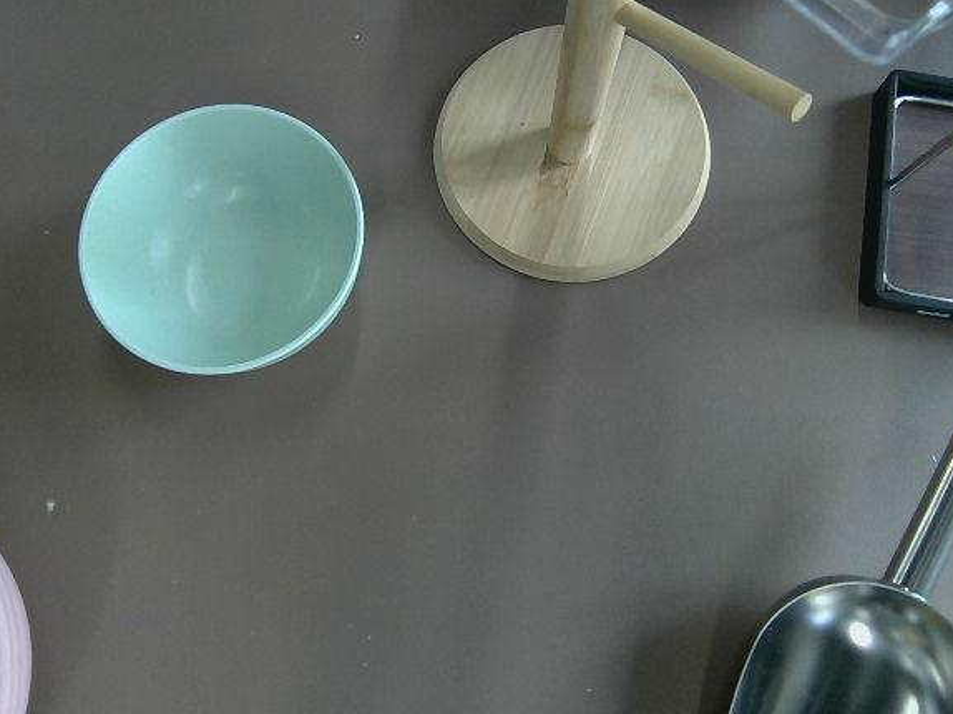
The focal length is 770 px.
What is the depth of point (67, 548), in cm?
38.0
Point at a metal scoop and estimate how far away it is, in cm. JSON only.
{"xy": [862, 666], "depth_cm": 33.7}
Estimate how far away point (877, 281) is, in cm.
38.7
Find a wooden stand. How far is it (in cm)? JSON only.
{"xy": [571, 151], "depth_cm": 39.9}
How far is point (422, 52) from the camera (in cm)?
44.7
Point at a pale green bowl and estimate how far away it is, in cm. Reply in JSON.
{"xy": [223, 236], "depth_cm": 40.7}
